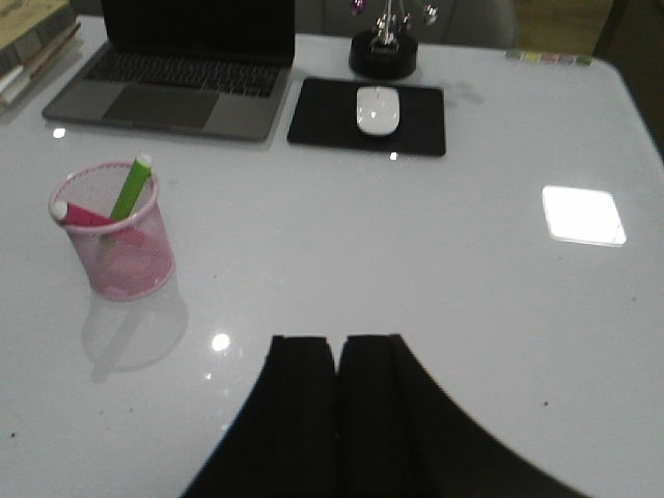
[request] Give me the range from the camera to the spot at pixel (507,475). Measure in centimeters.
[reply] The camera is 6.8 cm from the spot at pixel (507,475).
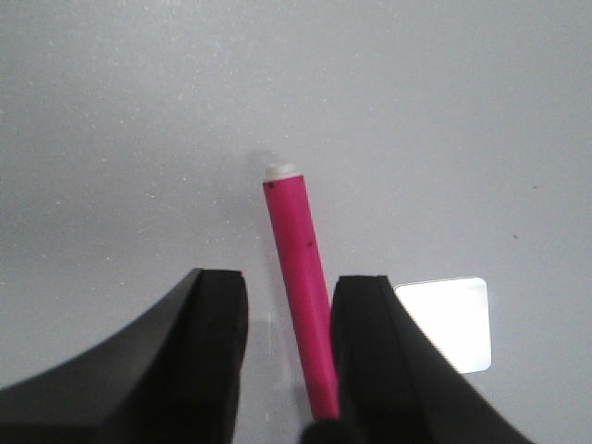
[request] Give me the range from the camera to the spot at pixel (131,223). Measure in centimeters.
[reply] The camera is 17.4 cm from the spot at pixel (131,223).
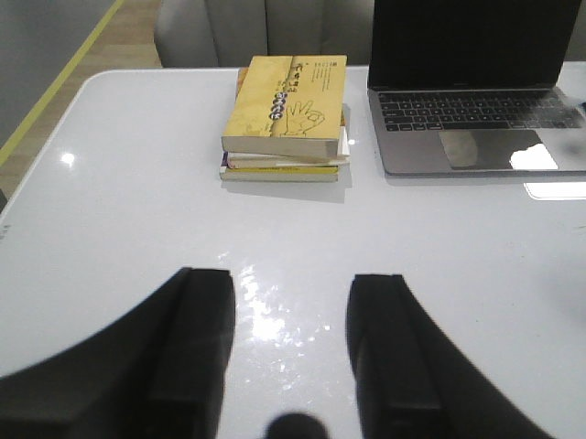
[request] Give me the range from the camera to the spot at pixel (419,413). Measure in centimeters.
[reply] The camera is 6.8 cm from the spot at pixel (419,413).
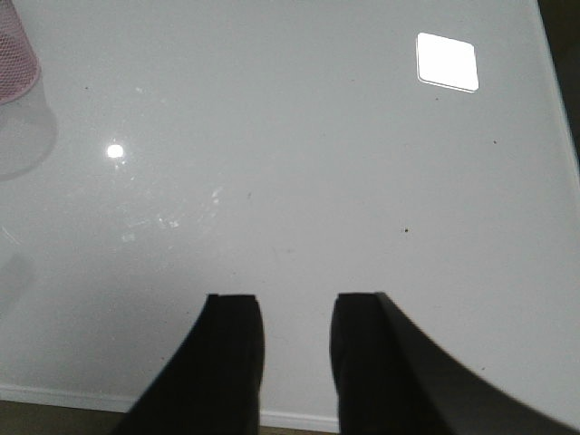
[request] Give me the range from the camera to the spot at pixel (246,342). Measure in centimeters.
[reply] The camera is 8.6 cm from the spot at pixel (246,342).
